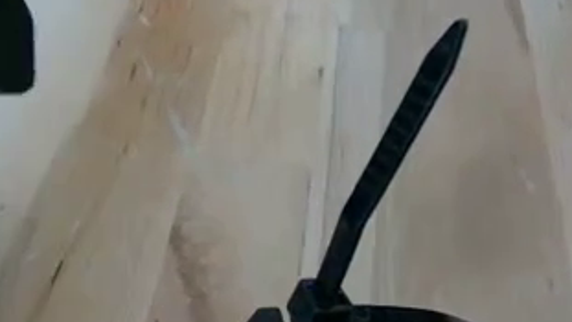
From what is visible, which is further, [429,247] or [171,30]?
[171,30]

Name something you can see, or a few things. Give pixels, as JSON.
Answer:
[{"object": "black zip tie", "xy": [385, 170]}]

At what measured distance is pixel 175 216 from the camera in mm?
213

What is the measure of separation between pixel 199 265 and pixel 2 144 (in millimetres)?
96

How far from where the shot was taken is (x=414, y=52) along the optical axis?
286mm

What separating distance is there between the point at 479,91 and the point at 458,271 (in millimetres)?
96

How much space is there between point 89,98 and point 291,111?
8.5 cm

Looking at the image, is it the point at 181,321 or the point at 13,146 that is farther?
the point at 13,146

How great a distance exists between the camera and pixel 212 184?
224mm

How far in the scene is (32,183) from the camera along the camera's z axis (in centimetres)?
21.6

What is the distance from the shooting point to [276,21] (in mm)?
292

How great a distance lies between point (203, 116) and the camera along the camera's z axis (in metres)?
0.25

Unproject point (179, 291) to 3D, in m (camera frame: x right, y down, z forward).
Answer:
(-0.036, 0.043, 0.193)

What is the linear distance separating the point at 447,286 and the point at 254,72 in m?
0.12

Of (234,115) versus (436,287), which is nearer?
(436,287)

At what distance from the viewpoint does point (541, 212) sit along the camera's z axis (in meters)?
0.23

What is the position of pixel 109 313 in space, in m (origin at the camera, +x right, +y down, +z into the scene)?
(-0.057, 0.049, 0.185)

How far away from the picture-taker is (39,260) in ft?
0.64
